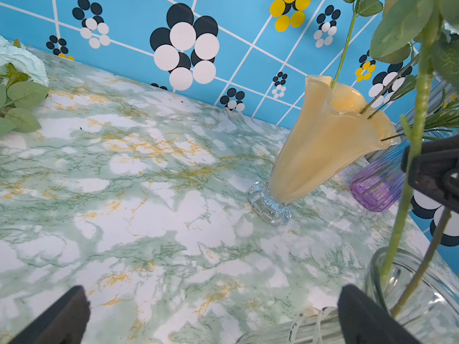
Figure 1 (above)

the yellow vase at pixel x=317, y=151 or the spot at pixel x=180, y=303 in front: The spot at pixel x=180, y=303.
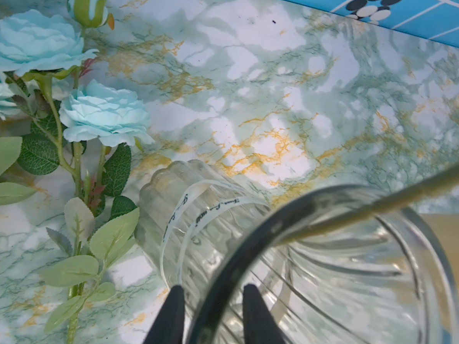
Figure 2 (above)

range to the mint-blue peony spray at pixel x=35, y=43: 152 mm.
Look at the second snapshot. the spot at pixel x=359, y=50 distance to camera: 383 mm.
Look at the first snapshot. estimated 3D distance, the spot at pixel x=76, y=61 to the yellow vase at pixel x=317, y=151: 499 mm.
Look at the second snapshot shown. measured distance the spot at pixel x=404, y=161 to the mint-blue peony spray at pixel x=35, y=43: 484 mm.
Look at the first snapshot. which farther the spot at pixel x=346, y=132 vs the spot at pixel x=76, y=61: The spot at pixel x=76, y=61.
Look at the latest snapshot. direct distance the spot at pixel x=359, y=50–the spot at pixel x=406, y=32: 117 mm.
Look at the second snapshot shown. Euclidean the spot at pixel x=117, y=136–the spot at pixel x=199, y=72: 130 mm.
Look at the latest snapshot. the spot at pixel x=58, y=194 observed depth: 227 mm.
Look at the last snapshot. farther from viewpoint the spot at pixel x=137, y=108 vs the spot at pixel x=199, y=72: The spot at pixel x=199, y=72.
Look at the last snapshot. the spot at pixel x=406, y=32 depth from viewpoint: 430 mm.
